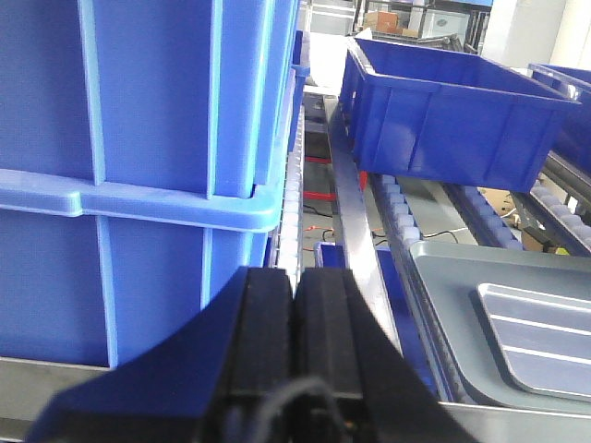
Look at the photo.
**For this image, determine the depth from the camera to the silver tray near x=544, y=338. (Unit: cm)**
45

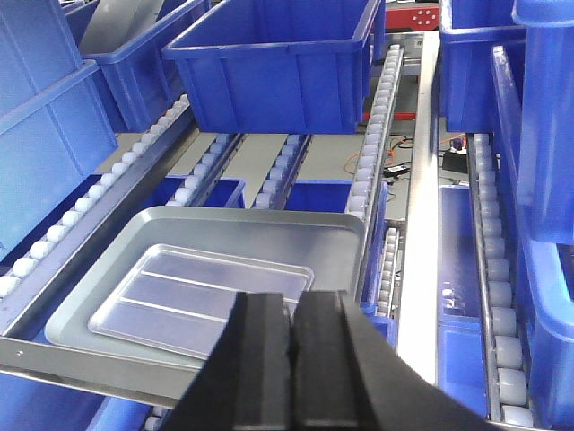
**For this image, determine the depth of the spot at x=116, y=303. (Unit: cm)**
54

